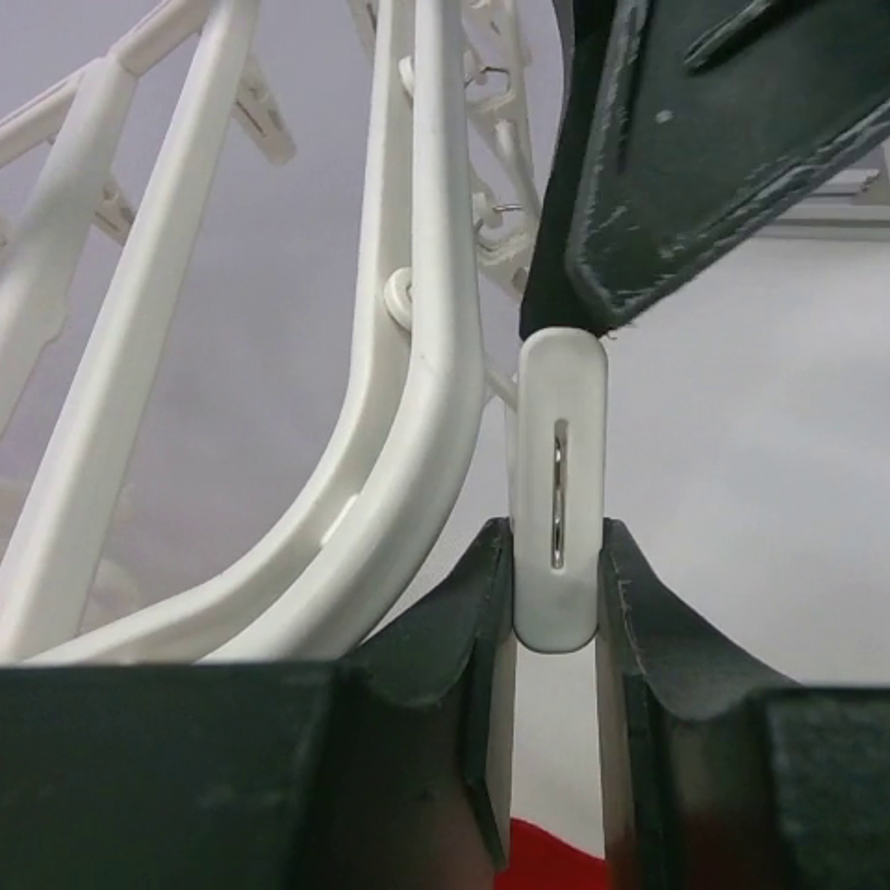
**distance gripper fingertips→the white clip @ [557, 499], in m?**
0.027m.

